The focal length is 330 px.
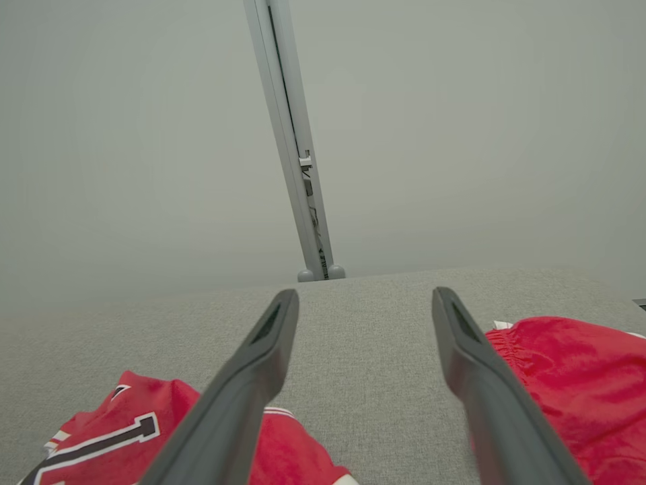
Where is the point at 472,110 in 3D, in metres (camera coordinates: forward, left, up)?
(0.596, -0.280, 0.248)

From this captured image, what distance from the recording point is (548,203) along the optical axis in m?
0.654

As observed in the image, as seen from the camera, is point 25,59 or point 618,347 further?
point 25,59

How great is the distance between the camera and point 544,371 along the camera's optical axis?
0.714 ft

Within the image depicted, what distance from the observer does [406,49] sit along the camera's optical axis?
0.567 m

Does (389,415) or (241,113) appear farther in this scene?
(241,113)

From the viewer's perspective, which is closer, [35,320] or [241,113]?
[35,320]

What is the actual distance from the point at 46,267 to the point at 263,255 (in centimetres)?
51.0

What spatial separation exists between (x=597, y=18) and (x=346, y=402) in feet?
2.378

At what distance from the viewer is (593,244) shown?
0.683 meters

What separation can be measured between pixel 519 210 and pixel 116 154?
834 millimetres

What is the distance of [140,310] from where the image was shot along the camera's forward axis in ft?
1.571

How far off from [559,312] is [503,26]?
0.498 m

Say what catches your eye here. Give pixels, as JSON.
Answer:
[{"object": "garment", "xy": [132, 430]}]

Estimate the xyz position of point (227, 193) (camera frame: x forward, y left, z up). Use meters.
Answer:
(0.712, 0.197, 0.101)

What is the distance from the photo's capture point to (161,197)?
726mm

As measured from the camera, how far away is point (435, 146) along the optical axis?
2.076 ft

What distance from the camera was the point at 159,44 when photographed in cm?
60.0
